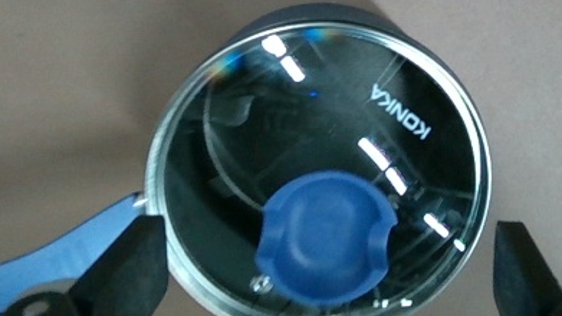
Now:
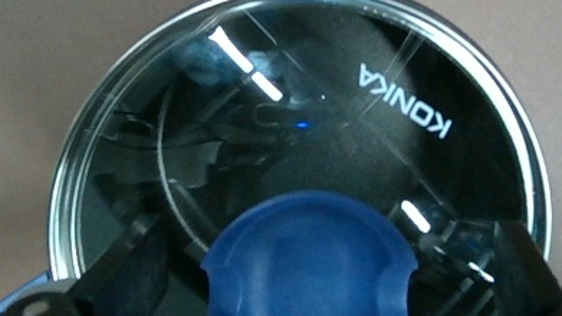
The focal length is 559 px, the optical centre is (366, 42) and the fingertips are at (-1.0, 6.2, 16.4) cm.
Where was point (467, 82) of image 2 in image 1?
[447, 103]
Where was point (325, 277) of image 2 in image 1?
[337, 223]
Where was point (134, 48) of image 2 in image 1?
[216, 58]
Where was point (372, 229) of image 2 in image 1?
[372, 198]
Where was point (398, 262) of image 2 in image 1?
[385, 218]
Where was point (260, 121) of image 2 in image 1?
[290, 98]
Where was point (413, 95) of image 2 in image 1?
[407, 108]
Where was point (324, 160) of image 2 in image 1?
[335, 135]
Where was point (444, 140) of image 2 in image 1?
[424, 140]
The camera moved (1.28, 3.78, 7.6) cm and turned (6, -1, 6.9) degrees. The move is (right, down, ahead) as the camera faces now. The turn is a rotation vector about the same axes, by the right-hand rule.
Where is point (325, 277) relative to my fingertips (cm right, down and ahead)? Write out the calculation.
In image 1: (337, 223)
Lens distortion: small
Corrected for the turn = (337, 223) rotated by (-6, 1, -6.9) degrees = (372, 292)
Parallax in x = 372 - 325 = 47 px
Pixels from centre = 372 - 366 = 6 px
Depth = (focal length * move right - pixels from centre * move ahead) / parallax = (559 * 1.28 - 6 * 7.6) / 47 = (715.52 - 45.6) / 47 = 669.92 / 47 = 14.3 cm
Right of the camera = (x - centre x) * depth / focal length = (325 - 366) * 14.3 / 559 = -1.0 cm
Down from the camera = (y - centre y) * depth / focal length = (277 - 42) * 14.3 / 559 = 6.0 cm
From the fingertips = (right, down, depth) - fingertips = (-1.0, 6.0, 14.3) - (-1.0, 6.2, 16.4) = (0.0, -0.2, -2.1) cm
Between the fingers? yes
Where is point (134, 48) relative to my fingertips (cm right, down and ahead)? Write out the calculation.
In image 1: (216, 58)
Lens distortion: small
Corrected for the turn = (216, 58) rotated by (-6, 1, -6.9) degrees = (231, 134)
Parallax in x = 231 - 134 = 97 px
Pixels from centre = 231 - 366 = -135 px
Depth = (focal length * move right - pixels from centre * move ahead) / parallax = (559 * 1.28 - (-135) * 7.6) / 97 = (715.52 - (-1026)) / 97 = 1741.52 / 97 = 18.0 cm
Right of the camera = (x - centre x) * depth / focal length = (134 - 366) * 18.0 / 559 = -7.5 cm
Down from the camera = (y - centre y) * depth / focal length = (48 - 42) * 18.0 / 559 = 0.2 cm
From the fingertips = (right, down, depth) - fingertips = (-7.5, 0.2, 18.0) - (-1.0, 6.2, 16.4) = (-6.5, -6.0, 1.6) cm
Between the fingers? no
